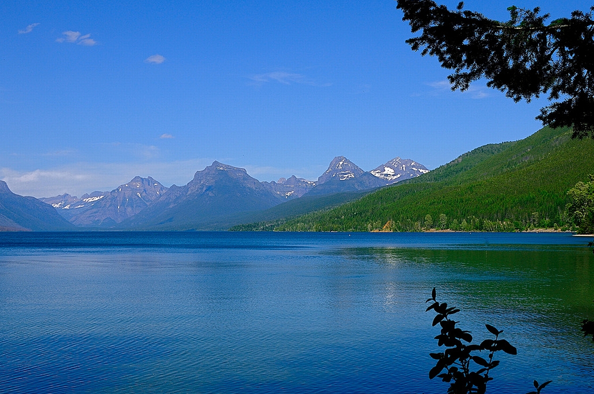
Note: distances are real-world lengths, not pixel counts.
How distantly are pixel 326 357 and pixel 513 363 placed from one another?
818cm

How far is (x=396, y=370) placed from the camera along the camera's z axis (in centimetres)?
2225

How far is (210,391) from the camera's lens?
1992 centimetres

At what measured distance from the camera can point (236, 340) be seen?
29.1 metres

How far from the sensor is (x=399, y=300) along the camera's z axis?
1674 inches

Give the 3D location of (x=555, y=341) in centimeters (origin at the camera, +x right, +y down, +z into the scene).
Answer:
(1292, 723, 2672)

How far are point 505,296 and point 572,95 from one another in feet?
120

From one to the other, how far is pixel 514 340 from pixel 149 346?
1843 centimetres

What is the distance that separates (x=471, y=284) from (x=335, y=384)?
119 ft

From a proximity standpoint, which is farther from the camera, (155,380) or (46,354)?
(46,354)

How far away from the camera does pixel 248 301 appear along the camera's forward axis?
44.3 m

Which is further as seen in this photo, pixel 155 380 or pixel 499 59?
pixel 155 380

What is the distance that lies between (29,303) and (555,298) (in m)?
41.1

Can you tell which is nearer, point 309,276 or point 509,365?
point 509,365

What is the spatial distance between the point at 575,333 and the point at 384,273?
4016cm

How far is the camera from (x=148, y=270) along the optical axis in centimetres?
7636

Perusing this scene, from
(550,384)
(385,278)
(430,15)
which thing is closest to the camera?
(430,15)

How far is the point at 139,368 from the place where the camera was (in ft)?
75.2

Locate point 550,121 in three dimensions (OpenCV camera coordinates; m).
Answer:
(5.20, -1.53, 10.97)

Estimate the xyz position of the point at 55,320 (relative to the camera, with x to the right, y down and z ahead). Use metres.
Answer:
(-15.53, 7.94, 35.04)

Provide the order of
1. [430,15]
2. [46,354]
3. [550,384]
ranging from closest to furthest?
[430,15]
[550,384]
[46,354]

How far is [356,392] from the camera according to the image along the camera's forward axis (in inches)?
764

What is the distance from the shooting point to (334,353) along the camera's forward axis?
25.5 metres
